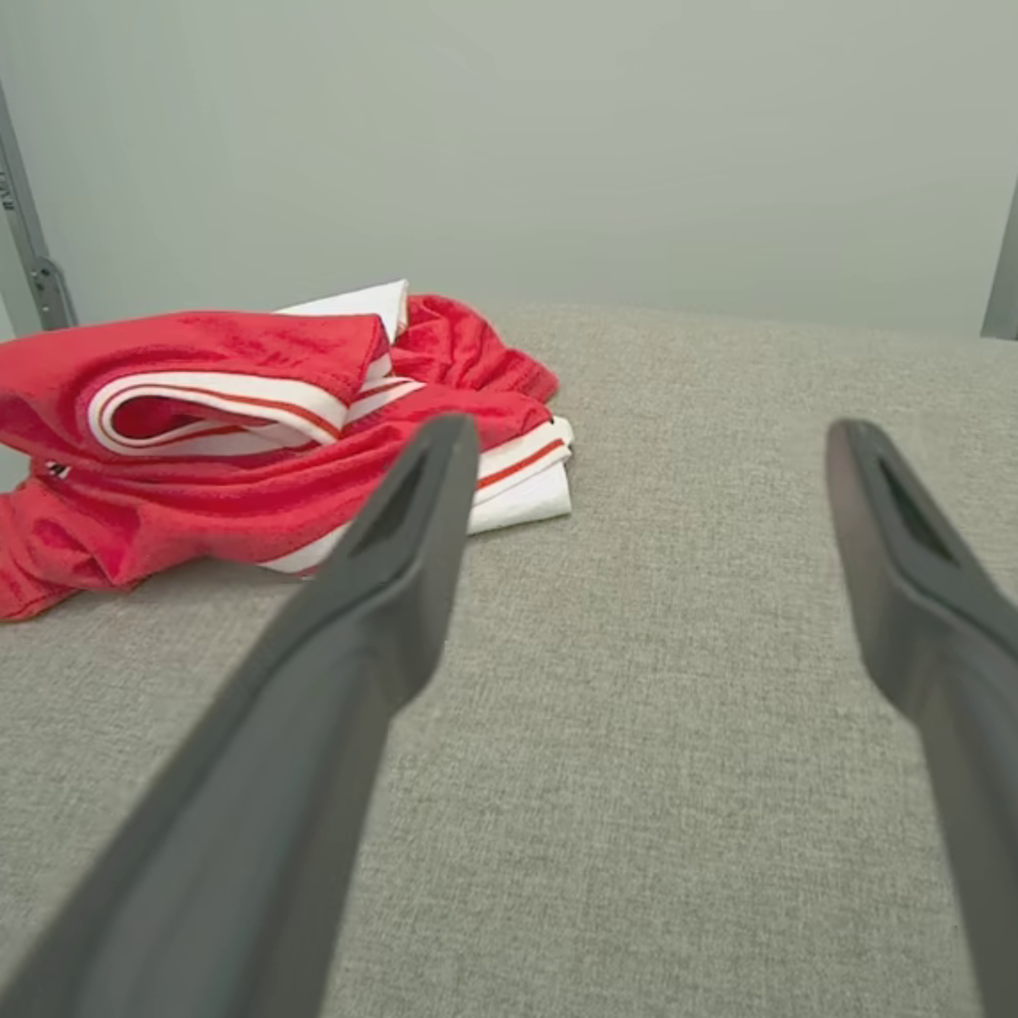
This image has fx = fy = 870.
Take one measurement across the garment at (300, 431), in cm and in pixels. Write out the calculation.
Physical size ≈ 20.8 cm
Edges: (29, 475), (554, 390)
Size in pixels = √((554 - 29)² + (475 - 390)²) = 532 px
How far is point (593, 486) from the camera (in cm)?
34.4
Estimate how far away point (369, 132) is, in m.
0.789
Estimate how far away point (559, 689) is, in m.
0.260
